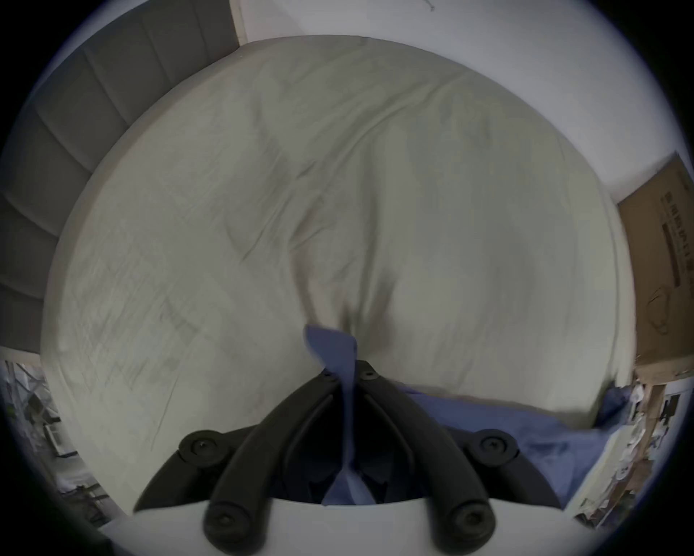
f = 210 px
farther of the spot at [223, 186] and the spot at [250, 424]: The spot at [223, 186]
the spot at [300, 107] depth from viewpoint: 175 mm
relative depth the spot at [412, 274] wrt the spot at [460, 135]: -47 mm
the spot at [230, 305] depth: 118 mm
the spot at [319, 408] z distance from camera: 68 mm
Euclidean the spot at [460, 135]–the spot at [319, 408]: 278 mm
